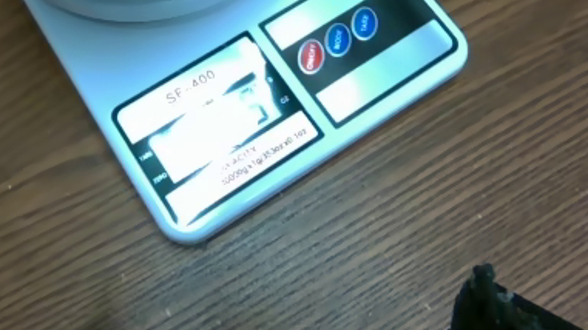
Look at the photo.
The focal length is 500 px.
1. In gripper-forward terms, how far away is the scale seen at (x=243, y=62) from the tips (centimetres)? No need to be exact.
It's 13 centimetres.
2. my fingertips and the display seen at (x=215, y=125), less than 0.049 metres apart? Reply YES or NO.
NO
